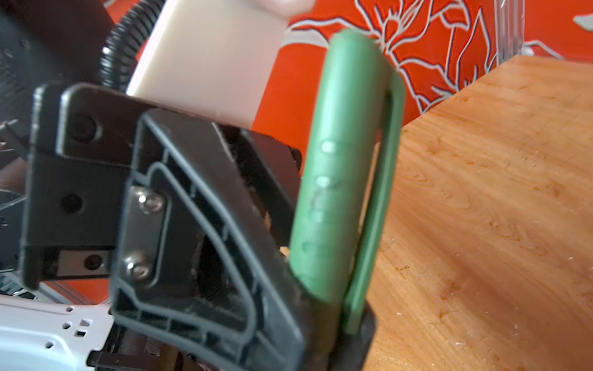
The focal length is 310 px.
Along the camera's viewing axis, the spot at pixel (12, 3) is 0.128 metres out.
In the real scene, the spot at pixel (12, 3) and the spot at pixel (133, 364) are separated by 0.270 metres, point to point.
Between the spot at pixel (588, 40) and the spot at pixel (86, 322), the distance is 0.825 metres.
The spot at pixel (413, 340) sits 0.317 metres from the camera.
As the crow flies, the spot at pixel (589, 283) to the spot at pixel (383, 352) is 0.207 metres.
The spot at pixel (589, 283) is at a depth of 0.288 metres.
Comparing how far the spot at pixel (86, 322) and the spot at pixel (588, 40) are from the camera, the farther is the spot at pixel (588, 40).
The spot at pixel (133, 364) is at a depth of 0.275 metres.
